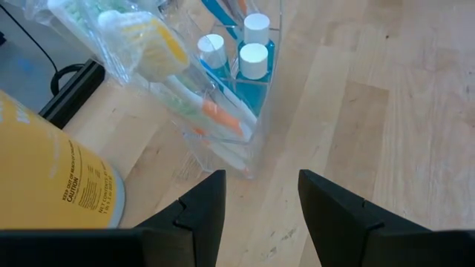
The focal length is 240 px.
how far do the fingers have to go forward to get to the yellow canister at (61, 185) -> Roughly 1.6 in ahead of the tips.
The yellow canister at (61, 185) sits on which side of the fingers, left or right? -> Pretty sure it's left.
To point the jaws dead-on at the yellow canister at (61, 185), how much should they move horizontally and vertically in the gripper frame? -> Shift 5.1 in to the left and 1.2 in down.
